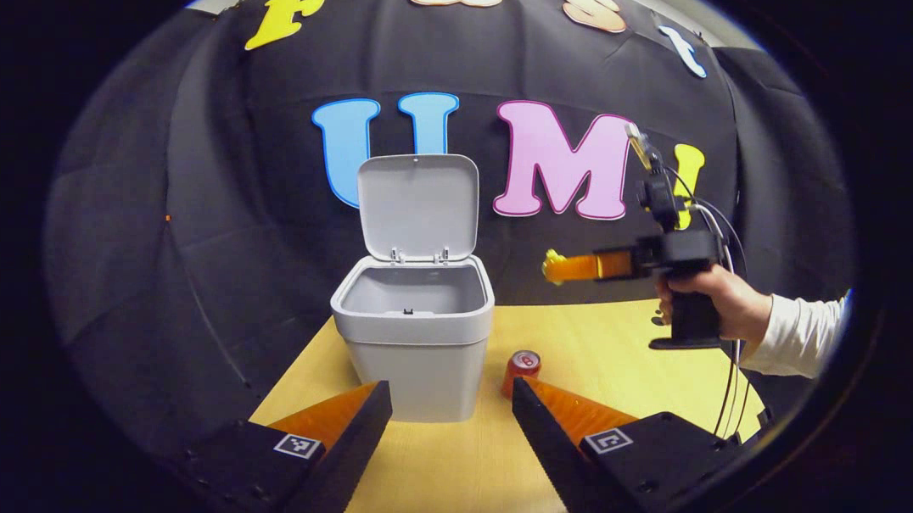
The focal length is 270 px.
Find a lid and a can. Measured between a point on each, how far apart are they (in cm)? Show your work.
Lid: pixel (417, 187), depth ≈ 41.2 cm
Can: pixel (522, 365), depth ≈ 43.0 cm
Gap across the image ≈ 38.5 cm
Depth gap = 43.0 - 41.2 = 1.8 cm
Straight-line distance = sqrt(gap across the image^2 + depth gap^2) = sqrt(38.5^2 + 1.8^2) = 38.5 cm
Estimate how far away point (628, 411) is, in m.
0.373
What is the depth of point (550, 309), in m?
0.770
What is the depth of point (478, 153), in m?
0.553
